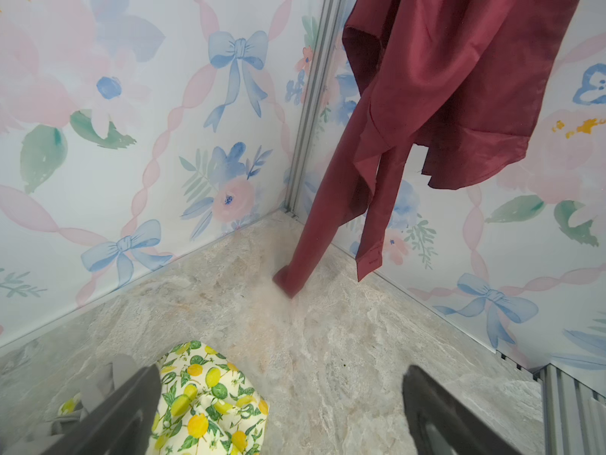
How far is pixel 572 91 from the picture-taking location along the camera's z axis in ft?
1.450

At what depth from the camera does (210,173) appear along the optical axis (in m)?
0.554

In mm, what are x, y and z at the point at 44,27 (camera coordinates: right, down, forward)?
(-294, -212, 267)

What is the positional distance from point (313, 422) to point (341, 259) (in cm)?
37.6

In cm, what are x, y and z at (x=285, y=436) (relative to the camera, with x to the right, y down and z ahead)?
(-2.7, 28.4, 36.1)

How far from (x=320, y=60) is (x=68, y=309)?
73.3cm

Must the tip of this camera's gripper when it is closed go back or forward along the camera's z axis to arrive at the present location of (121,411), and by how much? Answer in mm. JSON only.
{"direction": "back", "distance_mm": 27}

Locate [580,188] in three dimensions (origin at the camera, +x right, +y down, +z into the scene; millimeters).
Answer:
(462, -61, 472)

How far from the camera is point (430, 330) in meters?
0.583

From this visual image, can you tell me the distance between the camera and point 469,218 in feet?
1.926

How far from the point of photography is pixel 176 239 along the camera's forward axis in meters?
0.556

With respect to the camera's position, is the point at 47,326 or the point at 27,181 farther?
the point at 47,326

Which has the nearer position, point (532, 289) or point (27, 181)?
point (27, 181)

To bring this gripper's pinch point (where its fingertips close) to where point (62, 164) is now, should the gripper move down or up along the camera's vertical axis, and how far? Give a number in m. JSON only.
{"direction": "up", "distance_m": 0.136}

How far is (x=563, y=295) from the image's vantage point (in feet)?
1.769

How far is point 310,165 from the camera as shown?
791 mm

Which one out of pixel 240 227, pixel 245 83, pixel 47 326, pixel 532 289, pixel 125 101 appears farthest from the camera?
pixel 240 227

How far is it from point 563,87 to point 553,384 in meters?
0.522

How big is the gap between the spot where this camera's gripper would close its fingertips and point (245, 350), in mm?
391

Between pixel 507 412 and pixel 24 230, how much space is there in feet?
2.731

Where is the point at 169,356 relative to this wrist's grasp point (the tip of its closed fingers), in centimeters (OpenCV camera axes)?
(-19.5, 13.2, 27.5)

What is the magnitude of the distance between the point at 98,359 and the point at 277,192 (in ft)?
1.899

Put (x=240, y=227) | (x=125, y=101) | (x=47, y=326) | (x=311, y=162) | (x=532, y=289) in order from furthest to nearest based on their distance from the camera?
(x=311, y=162), (x=240, y=227), (x=532, y=289), (x=47, y=326), (x=125, y=101)

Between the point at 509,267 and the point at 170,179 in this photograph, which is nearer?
the point at 170,179

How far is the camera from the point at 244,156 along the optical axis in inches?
24.17

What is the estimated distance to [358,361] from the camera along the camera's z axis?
482 millimetres

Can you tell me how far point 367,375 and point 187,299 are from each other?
1.197ft
